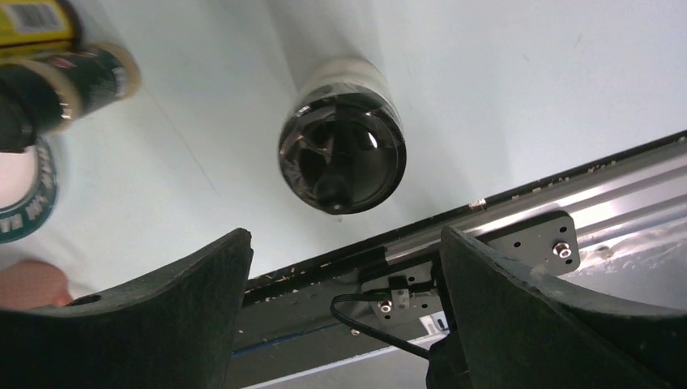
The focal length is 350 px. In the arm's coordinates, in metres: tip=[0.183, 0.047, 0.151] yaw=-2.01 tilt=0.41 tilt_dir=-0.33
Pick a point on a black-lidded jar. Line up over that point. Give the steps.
Black-lidded jar: at (342, 145)
Spot straight below the gripper: (348, 204)
Gap right in the image ≈ -0.003 m
Gap up in the image ≈ 0.032 m
Image right, in the arm's axes = (cos(yaw), sin(yaw)) = (cos(-2.01), sin(-2.01)) = (-0.425, -0.905)
Image up, in the arm's axes = (-sin(yaw), cos(yaw)) = (0.905, -0.425)
Move = gap right × image right + gap up × image up = -0.003 × (-0.425, -0.905) + 0.032 × (0.905, -0.425) = (0.030, -0.011) m
New position = tip + move = (0.183, 0.047) + (0.030, -0.011) = (0.213, 0.036) m
Distance to move = √(0.030² + (-0.011)²) = 0.032 m
Lined up before moving (within 0.02 m)? 0.032 ≥ 0.02, so no
